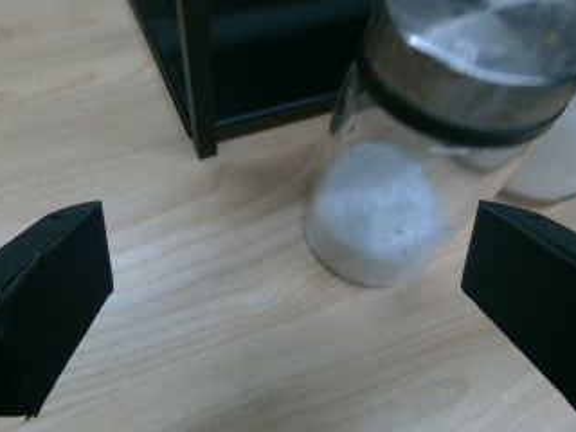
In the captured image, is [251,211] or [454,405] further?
[251,211]

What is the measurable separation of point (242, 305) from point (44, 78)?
0.141 meters

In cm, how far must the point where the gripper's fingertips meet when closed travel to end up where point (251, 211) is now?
3.4

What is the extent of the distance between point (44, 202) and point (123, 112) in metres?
0.053

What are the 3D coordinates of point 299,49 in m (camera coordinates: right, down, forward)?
(0.005, -0.075, 0.176)

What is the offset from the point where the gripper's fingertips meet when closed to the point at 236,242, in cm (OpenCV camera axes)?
(-1.8, 0.2, 2.2)

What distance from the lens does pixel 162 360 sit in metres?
0.111

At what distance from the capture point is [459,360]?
123 millimetres

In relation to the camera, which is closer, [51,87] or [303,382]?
[303,382]

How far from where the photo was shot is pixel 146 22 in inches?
7.12

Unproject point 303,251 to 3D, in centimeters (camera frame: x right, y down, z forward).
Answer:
(0.5, 1.2, 13.8)

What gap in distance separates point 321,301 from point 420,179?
2.21 inches

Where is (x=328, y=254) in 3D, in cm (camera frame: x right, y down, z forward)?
(1.2, 1.2, 12.4)

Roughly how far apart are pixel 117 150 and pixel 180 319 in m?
0.076

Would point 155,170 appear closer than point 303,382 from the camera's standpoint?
No

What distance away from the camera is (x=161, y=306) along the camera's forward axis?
0.393 ft

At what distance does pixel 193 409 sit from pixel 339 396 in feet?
0.136

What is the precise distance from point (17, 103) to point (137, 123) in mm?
54

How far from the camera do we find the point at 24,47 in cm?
17.9

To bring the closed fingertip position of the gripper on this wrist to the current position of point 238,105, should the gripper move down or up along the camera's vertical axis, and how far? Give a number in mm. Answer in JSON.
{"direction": "up", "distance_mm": 52}

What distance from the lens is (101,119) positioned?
0.160 meters

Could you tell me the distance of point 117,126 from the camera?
15.9cm

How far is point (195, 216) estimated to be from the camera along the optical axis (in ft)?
0.458

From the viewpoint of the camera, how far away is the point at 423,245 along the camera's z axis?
0.109 meters

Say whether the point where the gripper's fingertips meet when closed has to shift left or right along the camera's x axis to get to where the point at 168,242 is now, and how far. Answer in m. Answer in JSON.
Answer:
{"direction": "left", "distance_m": 0.042}
